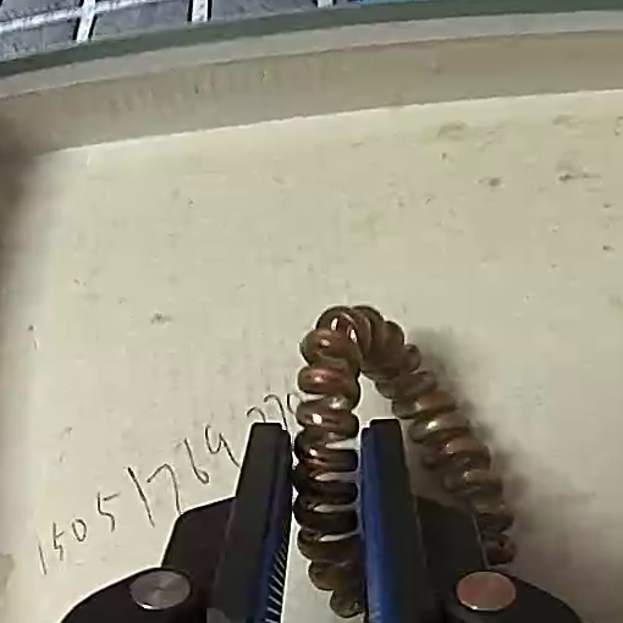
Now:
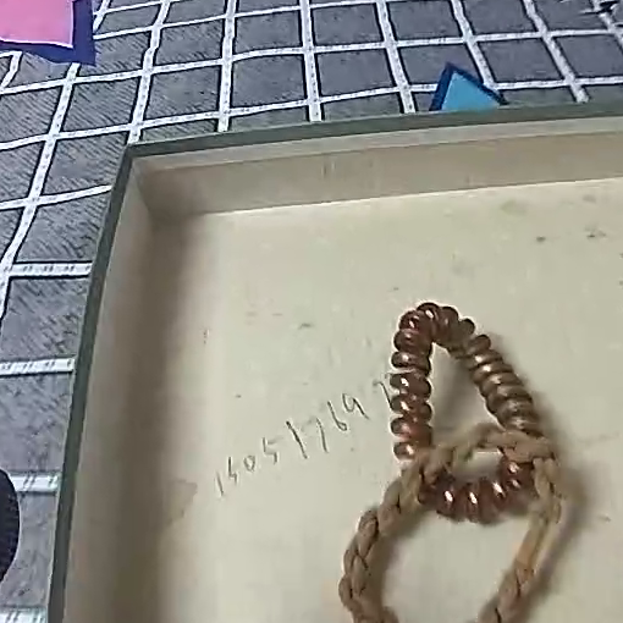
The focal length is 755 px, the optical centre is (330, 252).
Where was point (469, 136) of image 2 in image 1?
[400, 36]
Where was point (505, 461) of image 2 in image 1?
hidden
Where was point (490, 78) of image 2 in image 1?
out of view
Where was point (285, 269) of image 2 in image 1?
[140, 230]
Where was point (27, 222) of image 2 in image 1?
out of view
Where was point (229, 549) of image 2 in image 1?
out of view
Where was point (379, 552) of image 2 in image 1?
out of view
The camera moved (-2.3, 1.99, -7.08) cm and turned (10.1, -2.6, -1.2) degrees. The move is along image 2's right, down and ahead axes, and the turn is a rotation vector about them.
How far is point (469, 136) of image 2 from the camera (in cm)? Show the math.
Same point in image 1: (400, 36)
Lens distortion: too large to triangulate
Estimated depth ~ 25.7 cm
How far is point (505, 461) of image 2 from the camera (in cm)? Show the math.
Same point in image 1: hidden, so can't triangulate
Estimated depth ~ 17.6 cm
